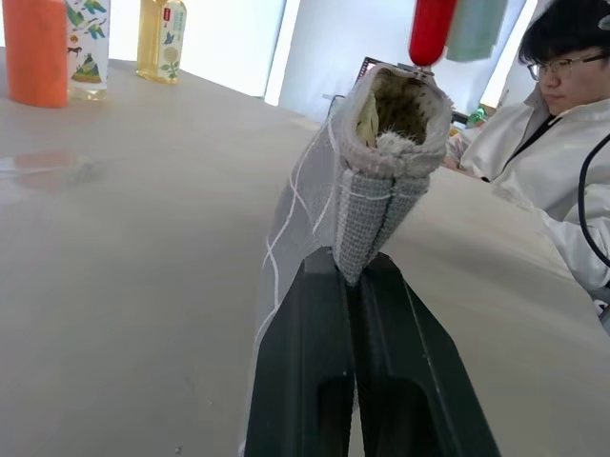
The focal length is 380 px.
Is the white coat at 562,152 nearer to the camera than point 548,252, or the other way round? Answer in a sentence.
In the comparison between point 548,252 and the white coat at 562,152, the closer to the camera is point 548,252.
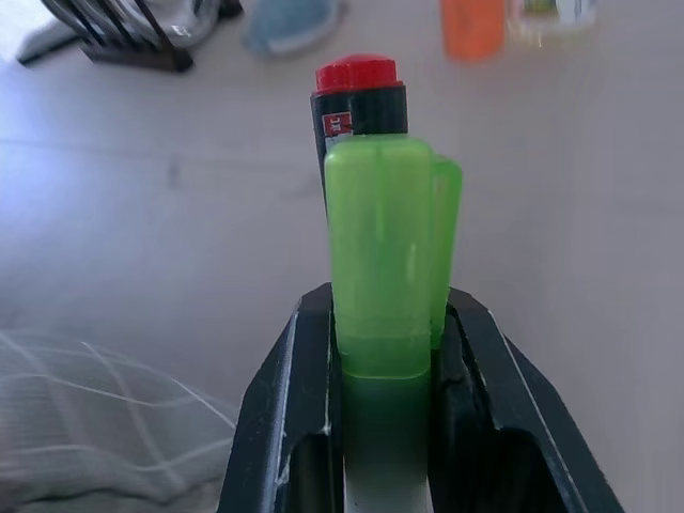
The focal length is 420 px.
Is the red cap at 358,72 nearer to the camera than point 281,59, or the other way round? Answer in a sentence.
In the comparison between point 281,59 and the red cap at 358,72, the closer to the camera is the red cap at 358,72.
